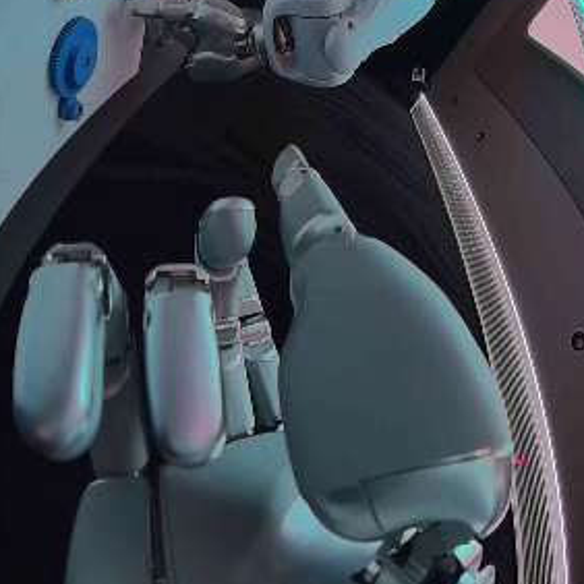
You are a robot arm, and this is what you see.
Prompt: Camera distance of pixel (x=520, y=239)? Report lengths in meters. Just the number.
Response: 1.28

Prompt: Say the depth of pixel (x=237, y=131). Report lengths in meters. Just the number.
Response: 1.06

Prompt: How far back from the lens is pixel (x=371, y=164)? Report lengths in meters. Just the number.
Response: 1.57

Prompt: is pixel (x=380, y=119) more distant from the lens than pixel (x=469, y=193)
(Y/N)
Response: Y

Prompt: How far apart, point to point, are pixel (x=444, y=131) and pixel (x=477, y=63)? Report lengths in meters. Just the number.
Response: 0.66

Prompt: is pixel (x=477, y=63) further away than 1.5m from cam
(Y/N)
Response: Y

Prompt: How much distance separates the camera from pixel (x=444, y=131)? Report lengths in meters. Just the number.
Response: 2.13

